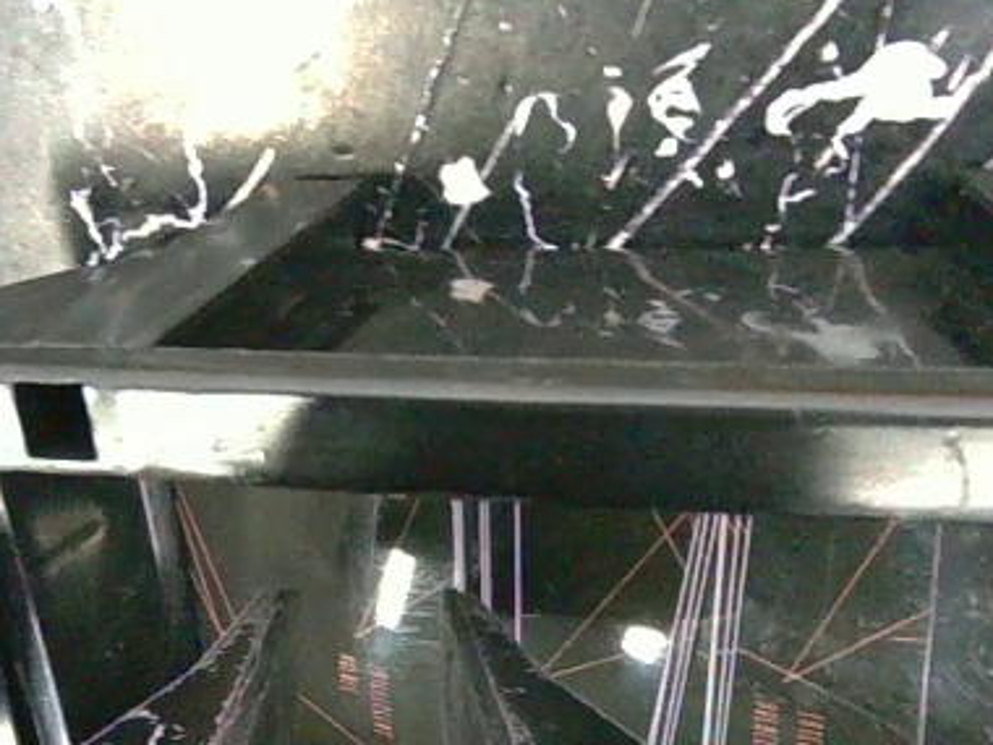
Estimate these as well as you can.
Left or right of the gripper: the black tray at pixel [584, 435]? right
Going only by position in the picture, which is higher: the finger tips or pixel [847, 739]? the finger tips
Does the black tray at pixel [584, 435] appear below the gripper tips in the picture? no
